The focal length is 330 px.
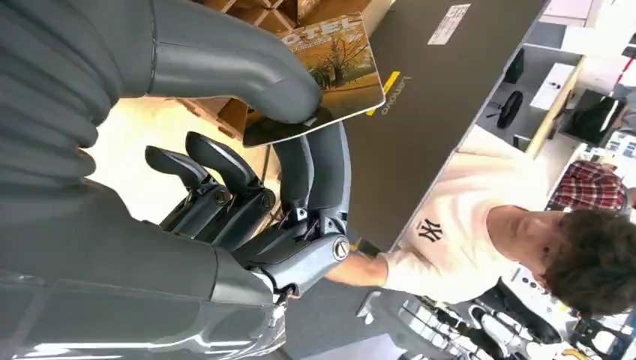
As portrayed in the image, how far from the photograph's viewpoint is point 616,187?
234.9 centimetres

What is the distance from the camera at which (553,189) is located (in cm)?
264.6

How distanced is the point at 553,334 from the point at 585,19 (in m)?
1.667

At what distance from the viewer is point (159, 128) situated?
36.3 cm

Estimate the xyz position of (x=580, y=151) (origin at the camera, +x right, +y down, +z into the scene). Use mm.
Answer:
(2135, -250, 2621)

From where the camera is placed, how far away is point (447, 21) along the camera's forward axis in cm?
43.1

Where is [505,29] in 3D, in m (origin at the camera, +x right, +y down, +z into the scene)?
(0.210, -0.171, 0.360)

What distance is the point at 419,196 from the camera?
13.27 inches

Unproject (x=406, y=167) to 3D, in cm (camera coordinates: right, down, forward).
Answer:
(9.9, -1.7, 36.6)

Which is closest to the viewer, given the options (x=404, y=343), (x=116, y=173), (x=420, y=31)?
(x=116, y=173)

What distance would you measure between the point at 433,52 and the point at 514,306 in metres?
1.835

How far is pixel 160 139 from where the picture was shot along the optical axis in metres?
0.369

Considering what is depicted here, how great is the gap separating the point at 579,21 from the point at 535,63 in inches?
96.53

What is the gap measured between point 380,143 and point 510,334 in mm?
1765

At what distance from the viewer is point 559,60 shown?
8.101 ft

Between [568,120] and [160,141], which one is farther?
[568,120]

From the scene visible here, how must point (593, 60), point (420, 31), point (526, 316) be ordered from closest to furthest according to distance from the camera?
point (420, 31) → point (526, 316) → point (593, 60)

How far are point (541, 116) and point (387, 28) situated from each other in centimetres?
258.5

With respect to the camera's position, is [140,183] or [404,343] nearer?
[140,183]

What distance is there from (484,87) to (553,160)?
2926 mm

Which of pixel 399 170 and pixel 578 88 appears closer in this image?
pixel 399 170

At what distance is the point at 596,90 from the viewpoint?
8.516 ft

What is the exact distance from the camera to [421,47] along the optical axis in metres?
0.442
